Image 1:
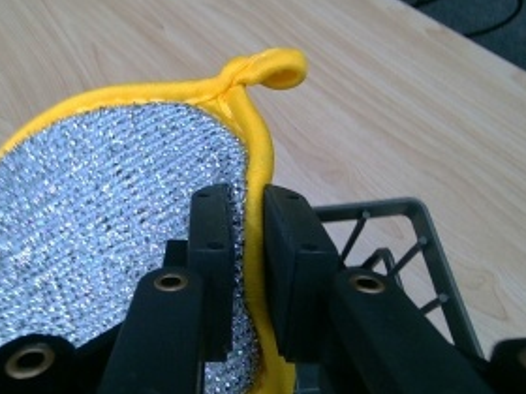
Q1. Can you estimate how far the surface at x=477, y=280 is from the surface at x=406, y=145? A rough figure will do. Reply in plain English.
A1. I get 4 in.

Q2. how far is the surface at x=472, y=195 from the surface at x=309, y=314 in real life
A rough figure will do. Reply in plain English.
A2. They're about 9 in apart.

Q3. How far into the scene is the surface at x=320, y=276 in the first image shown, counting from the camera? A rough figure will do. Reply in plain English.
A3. 3 in or so.

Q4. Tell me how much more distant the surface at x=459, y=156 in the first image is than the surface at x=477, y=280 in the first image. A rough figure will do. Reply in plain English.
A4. Something like 2 in.

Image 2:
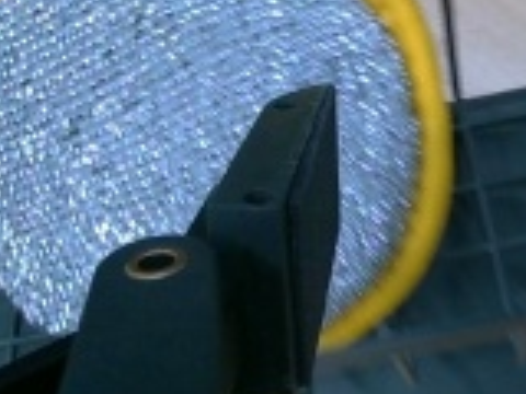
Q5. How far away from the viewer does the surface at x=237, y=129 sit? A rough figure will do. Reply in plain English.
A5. 6 in or so.

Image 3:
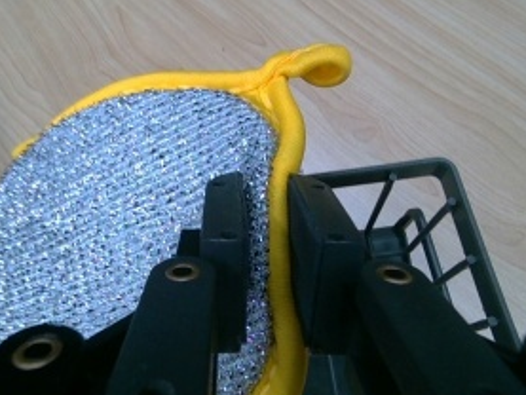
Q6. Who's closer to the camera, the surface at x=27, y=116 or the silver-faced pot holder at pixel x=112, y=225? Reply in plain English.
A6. The silver-faced pot holder at pixel x=112, y=225 is in front.

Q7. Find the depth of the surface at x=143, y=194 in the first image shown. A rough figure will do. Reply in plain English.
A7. Estimated at 4 in.

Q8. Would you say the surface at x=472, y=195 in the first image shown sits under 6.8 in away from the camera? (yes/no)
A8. No

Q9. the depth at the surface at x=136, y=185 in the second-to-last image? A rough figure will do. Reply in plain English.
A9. 6 in from the camera.

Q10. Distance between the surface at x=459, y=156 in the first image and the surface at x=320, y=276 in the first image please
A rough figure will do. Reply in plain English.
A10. Around 10 in.

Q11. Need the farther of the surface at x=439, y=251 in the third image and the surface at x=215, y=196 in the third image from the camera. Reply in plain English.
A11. The surface at x=439, y=251 in the third image, by depth.

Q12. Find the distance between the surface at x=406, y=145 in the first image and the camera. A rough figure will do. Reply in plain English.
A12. 12 in or so.

